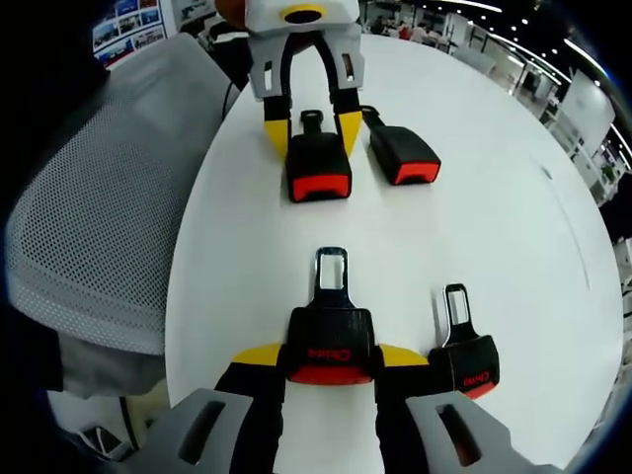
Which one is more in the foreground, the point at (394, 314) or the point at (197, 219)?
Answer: point at (394, 314)
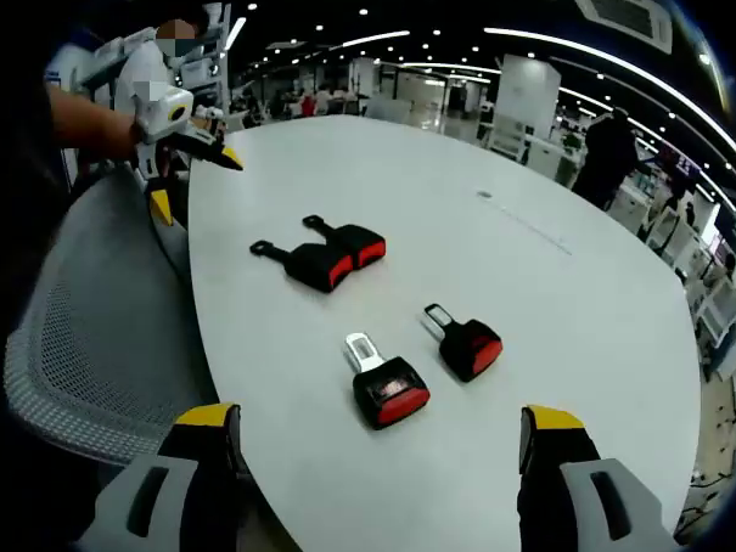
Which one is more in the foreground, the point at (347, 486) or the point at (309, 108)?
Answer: point at (347, 486)
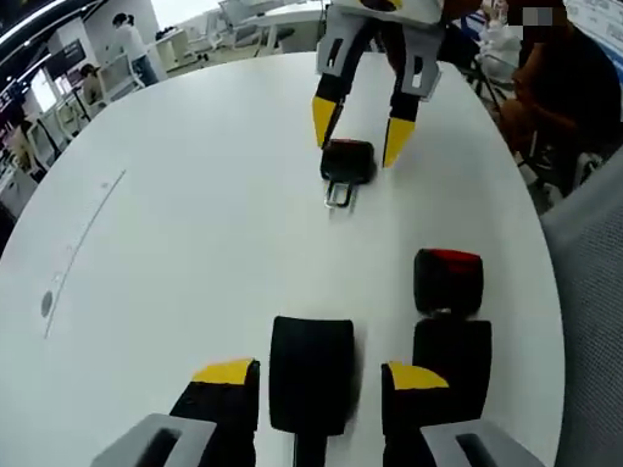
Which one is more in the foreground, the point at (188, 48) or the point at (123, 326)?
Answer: point at (123, 326)
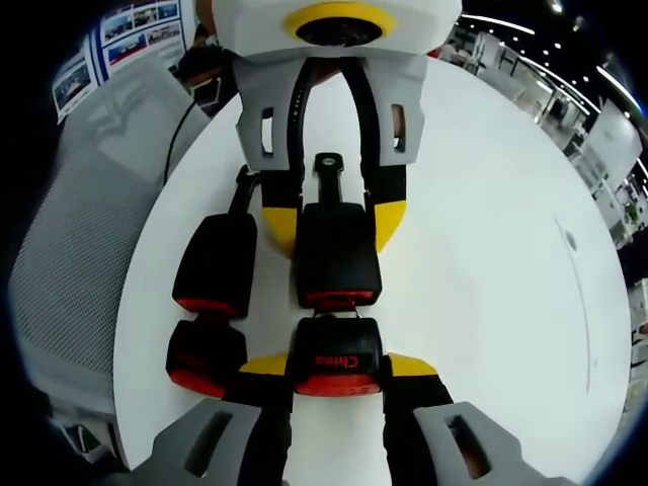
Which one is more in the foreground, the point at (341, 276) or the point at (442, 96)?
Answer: point at (341, 276)
